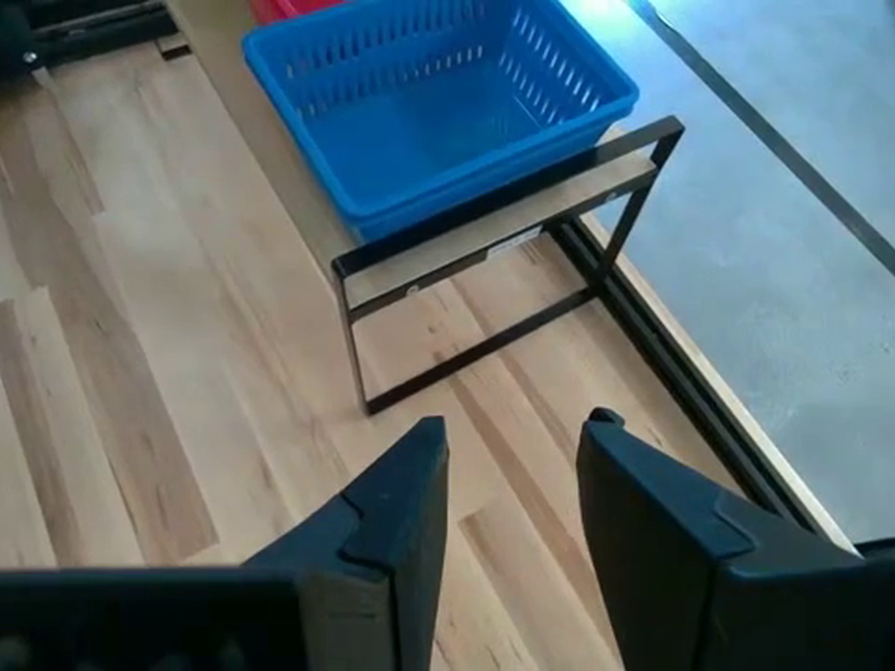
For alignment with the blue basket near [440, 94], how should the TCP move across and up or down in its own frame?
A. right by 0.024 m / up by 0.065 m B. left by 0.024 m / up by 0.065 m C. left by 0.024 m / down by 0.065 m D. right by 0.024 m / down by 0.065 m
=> B.
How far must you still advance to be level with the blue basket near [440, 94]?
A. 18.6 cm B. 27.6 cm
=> B.
